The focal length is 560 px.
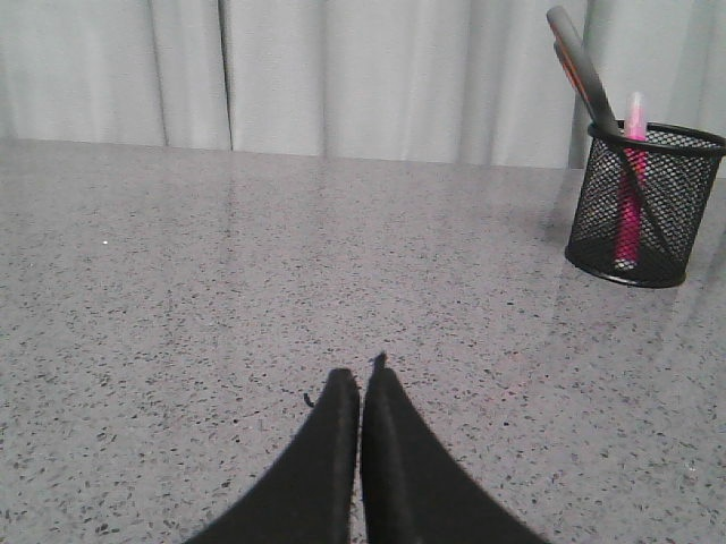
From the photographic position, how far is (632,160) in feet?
1.170

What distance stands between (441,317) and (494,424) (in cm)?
8.9

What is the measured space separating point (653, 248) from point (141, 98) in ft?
1.694

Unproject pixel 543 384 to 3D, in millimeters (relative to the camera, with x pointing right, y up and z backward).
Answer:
(87, -65, -271)

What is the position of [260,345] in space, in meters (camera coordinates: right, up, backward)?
(-0.053, -0.049, -0.285)

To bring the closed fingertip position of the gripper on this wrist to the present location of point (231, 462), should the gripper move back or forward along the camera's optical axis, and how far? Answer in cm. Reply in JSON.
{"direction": "forward", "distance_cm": 9.6}

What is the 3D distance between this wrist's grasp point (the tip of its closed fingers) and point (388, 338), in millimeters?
184

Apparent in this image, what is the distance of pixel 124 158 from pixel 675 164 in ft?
1.631

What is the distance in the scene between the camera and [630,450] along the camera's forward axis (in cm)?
23.3

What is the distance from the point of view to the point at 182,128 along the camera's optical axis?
63.3 cm

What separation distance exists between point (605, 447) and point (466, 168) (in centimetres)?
44.3

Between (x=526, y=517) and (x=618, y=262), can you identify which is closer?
(x=526, y=517)

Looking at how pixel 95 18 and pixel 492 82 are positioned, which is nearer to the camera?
pixel 95 18

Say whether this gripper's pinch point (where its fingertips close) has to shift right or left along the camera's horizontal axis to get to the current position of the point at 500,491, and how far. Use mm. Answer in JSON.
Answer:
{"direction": "right", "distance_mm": 51}

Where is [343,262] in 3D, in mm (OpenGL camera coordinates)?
(-14, -9, -383)

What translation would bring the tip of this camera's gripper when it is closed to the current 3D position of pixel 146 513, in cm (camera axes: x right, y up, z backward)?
(-7.2, -5.6, -7.4)

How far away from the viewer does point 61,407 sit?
23.5cm

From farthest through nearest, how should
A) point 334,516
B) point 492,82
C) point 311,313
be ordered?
point 492,82, point 311,313, point 334,516

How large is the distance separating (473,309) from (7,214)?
13.75 inches

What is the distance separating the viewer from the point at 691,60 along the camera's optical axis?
0.625 metres

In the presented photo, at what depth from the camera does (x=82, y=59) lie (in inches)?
23.27

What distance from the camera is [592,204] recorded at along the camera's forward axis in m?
0.390

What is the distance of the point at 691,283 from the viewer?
39.0 centimetres

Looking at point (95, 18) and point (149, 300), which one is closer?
point (149, 300)

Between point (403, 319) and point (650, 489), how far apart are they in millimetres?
145

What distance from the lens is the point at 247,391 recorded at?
0.251m

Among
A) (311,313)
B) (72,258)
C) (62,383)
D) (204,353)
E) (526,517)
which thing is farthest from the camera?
(72,258)
